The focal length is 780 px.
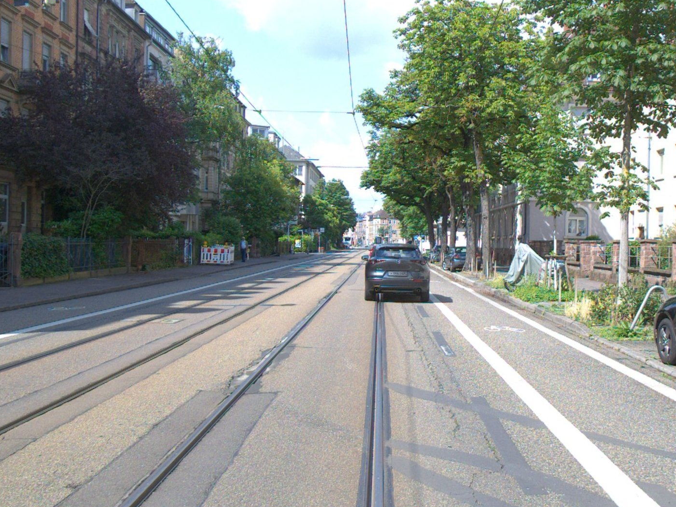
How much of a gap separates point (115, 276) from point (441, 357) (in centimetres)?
2411

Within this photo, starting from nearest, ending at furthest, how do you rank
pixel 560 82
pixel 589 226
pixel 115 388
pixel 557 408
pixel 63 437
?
pixel 63 437 < pixel 557 408 < pixel 115 388 < pixel 560 82 < pixel 589 226

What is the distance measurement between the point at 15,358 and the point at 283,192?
63812 millimetres

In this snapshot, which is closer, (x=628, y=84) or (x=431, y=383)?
(x=431, y=383)

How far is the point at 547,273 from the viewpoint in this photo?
22264 millimetres

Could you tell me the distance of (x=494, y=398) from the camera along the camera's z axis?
311 inches

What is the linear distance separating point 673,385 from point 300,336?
6337 millimetres

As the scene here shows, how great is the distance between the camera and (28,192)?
129ft

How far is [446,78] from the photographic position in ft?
116

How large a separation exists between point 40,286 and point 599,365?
1991 cm

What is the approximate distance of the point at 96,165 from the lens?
30466 mm

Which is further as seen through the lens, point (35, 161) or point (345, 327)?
point (35, 161)

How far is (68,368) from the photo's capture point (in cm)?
969

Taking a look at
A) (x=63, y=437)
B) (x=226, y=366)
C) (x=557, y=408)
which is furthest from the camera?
(x=226, y=366)

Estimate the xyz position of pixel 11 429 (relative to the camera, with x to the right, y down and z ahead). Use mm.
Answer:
(-2668, 1376, 6646)

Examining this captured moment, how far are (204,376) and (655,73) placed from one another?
12.0m

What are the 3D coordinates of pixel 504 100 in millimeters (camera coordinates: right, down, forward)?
(8376, -7333, 38673)

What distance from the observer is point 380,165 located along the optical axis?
5948 centimetres

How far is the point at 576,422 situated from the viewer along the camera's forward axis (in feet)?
22.6

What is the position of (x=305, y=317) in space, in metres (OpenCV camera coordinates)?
(-0.68, 1.29, 16.68)

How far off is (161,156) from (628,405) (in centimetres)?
2716

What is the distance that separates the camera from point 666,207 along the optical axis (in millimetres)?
40075
